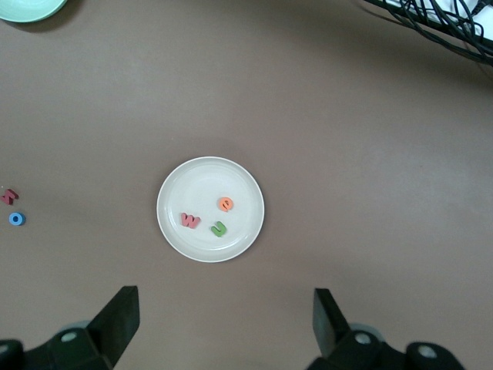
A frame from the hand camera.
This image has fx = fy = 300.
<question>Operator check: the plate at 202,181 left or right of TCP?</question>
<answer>For the plate at 202,181, it's left.</answer>
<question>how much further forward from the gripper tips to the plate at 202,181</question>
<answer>That'd be 0.408 metres.</answer>
